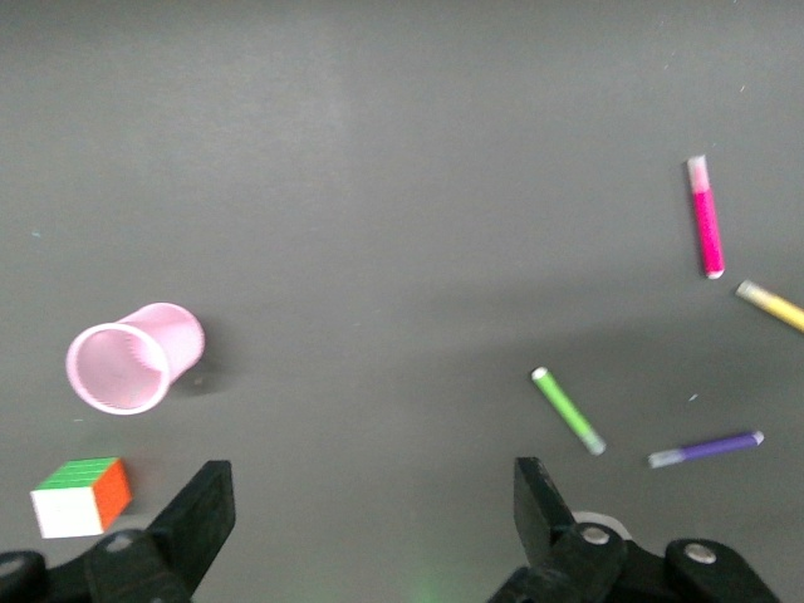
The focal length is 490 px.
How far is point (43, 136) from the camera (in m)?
0.489
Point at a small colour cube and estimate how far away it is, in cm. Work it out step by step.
Position in the image: (79, 501)
Edge pixels: (72, 461), (90, 535)
Apparent span = √((90 − 72)² + (535 − 461)²) = 76 px
Actual span ≈ 8.8 cm
Distance from the camera = focal length × actual span ÷ apparent span = 490 × 8.8 ÷ 76 = 56.7 cm
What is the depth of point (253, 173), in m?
0.503
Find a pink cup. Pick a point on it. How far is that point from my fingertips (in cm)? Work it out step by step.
Where the fingertips would meet: pixel (375, 490), depth ≈ 16.4 cm
Pink cup: pixel (123, 363), depth ≈ 51.6 cm
Ahead = object depth − fingertip depth = 51.6 − 16.4 = 35.2 cm
Right of the fingertips ≈ -29.1 cm
Down from the fingertips ≈ -0.2 cm
Distance = √(ahead² + right² + down²) = √(35.2² + (-29.1)² + (-0.2)²) = 45.7 cm
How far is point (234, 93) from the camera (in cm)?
48.4
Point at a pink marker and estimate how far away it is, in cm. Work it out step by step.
Position in the image: (699, 176)
Edge pixels: (697, 157), (716, 278)
Apparent span = √((716 − 697)² + (278 − 157)²) = 122 px
Actual span ≈ 13.2 cm
Distance from the camera = focal length × actual span ÷ apparent span = 490 × 13.2 ÷ 122 = 53.0 cm
